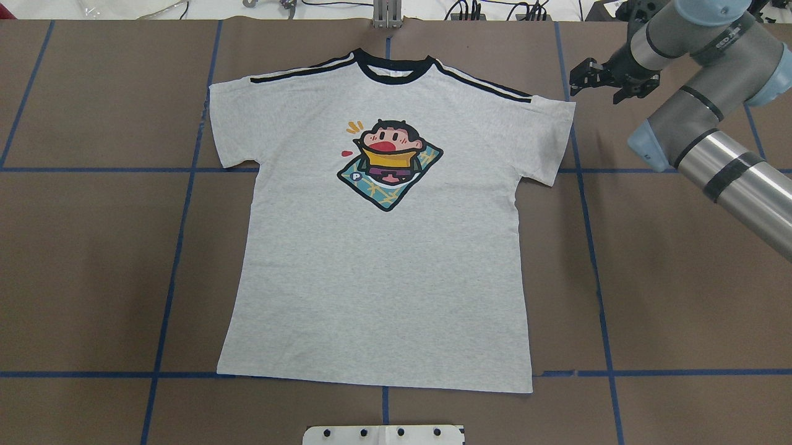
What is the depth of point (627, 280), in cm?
82.2
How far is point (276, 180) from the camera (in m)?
0.89
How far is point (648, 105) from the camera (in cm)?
96.8
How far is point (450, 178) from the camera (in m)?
0.89
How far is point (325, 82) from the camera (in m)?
0.97
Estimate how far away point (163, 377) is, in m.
0.75
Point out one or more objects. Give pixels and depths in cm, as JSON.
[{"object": "aluminium frame post", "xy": [387, 13], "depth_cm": 99.2}]
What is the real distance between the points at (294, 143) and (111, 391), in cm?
55.9
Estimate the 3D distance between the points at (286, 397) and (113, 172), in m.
0.58
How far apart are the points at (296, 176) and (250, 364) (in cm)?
37.1
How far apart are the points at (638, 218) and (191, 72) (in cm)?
101.1
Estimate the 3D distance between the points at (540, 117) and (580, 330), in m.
0.45
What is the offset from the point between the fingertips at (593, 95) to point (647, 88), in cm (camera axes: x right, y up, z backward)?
6.4, -1.0, 7.7
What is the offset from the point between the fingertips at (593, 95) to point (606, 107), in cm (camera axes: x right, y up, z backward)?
6.7, -0.3, -8.5
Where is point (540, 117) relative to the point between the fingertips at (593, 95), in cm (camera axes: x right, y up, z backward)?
-8.5, -2.9, -6.8
